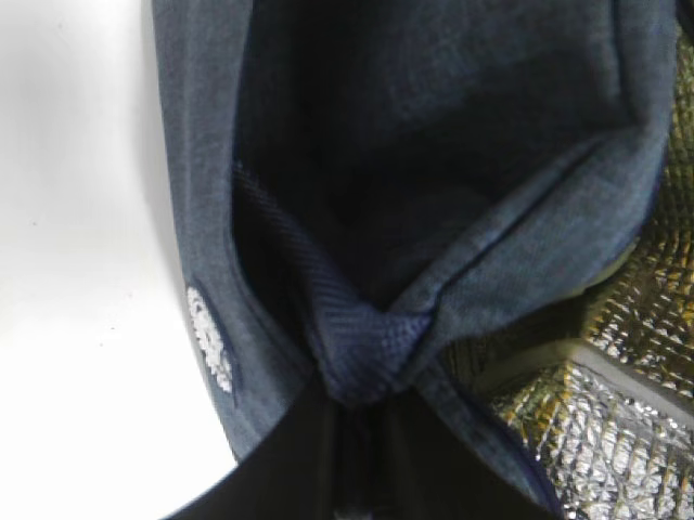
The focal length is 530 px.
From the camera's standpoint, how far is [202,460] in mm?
227

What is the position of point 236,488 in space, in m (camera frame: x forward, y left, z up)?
(0.068, 0.014, -0.031)

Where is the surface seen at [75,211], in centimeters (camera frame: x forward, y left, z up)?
(21.7, 11.0, 1.2)

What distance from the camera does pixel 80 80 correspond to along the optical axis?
0.724 feet

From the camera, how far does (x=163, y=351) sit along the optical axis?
22.5 cm

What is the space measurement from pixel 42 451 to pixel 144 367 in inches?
1.84

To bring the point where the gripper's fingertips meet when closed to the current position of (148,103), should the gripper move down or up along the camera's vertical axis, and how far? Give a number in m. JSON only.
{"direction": "up", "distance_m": 0.094}

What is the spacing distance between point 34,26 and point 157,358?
143 mm

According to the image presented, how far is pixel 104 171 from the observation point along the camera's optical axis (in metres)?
0.222

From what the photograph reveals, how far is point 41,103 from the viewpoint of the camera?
215 mm

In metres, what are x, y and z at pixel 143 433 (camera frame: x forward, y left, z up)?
(0.221, 0.084, -0.079)

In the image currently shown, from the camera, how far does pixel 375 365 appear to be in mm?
95

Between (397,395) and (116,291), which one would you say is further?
(116,291)

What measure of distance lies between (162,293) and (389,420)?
163 mm

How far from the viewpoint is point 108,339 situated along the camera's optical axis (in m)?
0.218

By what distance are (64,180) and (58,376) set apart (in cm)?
7.8

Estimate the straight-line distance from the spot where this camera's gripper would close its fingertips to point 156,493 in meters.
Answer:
0.146

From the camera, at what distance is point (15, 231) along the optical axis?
0.687 ft

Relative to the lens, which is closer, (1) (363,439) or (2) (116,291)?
(1) (363,439)

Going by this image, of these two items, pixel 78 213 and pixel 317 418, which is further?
pixel 78 213

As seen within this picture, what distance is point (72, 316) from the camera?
21.4 cm

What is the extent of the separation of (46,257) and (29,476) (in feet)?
0.276

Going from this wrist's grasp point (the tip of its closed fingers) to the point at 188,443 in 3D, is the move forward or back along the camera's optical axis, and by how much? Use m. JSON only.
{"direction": "forward", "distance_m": 0.106}

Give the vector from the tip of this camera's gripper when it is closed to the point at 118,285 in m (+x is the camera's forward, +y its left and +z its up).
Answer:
(0.101, 0.097, 0.017)

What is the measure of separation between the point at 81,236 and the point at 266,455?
17.3 centimetres
